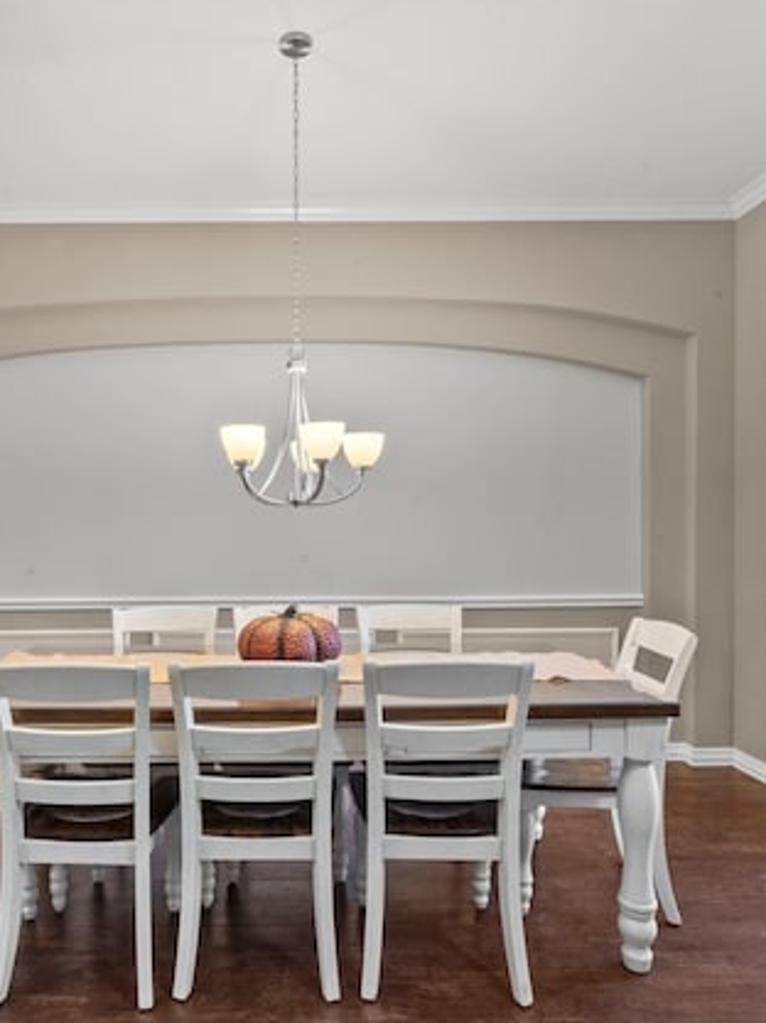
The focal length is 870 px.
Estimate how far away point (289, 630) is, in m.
2.76
